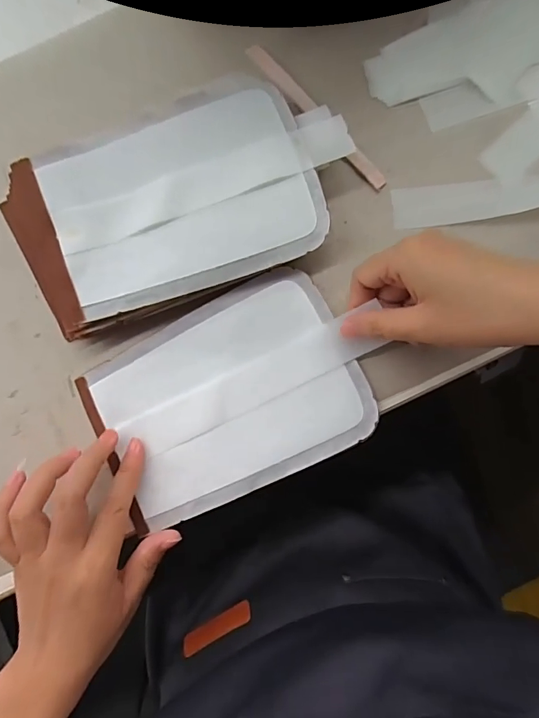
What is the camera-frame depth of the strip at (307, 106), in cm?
32.0
